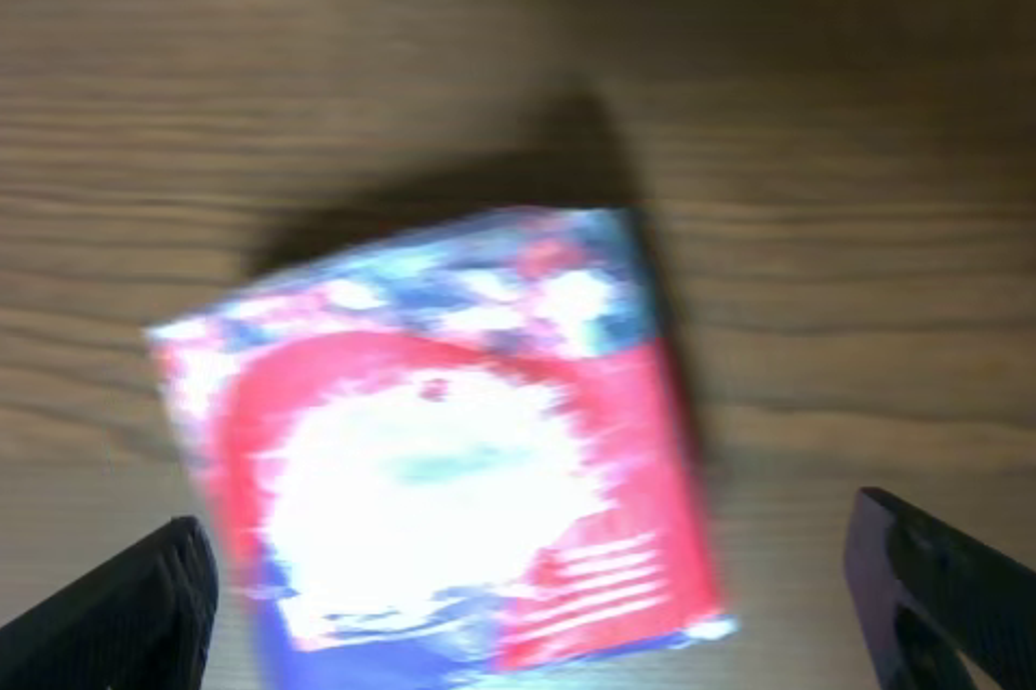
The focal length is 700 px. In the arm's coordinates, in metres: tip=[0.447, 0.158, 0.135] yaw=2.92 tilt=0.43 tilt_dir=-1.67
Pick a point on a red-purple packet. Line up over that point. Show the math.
Red-purple packet: pixel (422, 405)
Where the gripper would land: (531, 444)
Offset right in the picture ≈ -0.028 m
Offset up in the picture ≈ 0.009 m
Picture right, in the arm's axes = (cos(yaw), sin(yaw)) = (cos(2.92), sin(2.92)) = (-0.976, 0.220)
Picture up, in the arm's axes = (-sin(yaw), cos(yaw)) = (-0.220, -0.976)
Move = offset right × picture right + offset up × picture up = -0.028 × (-0.976, 0.220) + 0.009 × (-0.220, -0.976) = (0.025, -0.015) m
Goal = tip + move = (0.447, 0.158) + (0.025, -0.015) = (0.472, 0.143) m
Distance to move = √(0.025² + (-0.015)²) = 0.029 m
Lined up already (within 0.02 m)? 0.029 ≥ 0.02, so no
